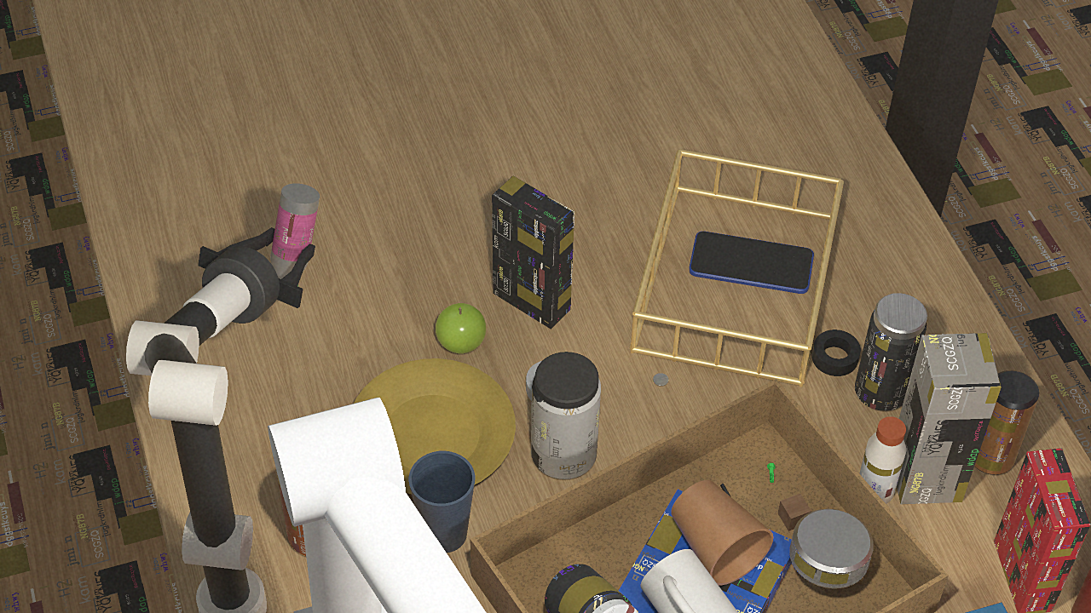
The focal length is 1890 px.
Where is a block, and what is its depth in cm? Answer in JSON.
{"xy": [793, 510], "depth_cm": 207.3}
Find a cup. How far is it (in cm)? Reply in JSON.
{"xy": [720, 531], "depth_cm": 195.7}
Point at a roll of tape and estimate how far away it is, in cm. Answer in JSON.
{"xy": [832, 363], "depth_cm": 221.3}
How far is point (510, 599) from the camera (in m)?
1.951
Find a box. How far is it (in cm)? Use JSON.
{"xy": [1041, 531], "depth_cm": 193.0}
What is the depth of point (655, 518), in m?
2.093
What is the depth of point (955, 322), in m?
2.278
